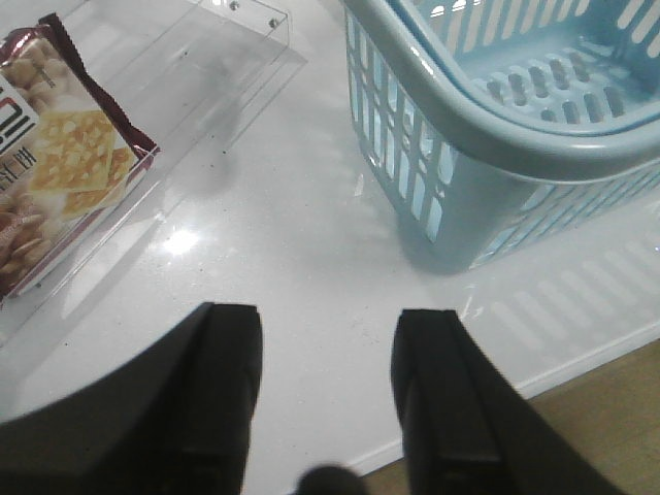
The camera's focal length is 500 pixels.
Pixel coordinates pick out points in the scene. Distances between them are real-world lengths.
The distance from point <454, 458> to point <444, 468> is 0.002 metres.
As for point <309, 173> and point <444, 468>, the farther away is point <309, 173>.
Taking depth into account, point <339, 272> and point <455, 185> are 0.123 metres apart.
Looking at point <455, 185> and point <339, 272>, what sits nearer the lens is point <455, 185>.
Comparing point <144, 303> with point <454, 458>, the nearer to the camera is point <454, 458>.
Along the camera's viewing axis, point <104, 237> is 0.370 metres out.
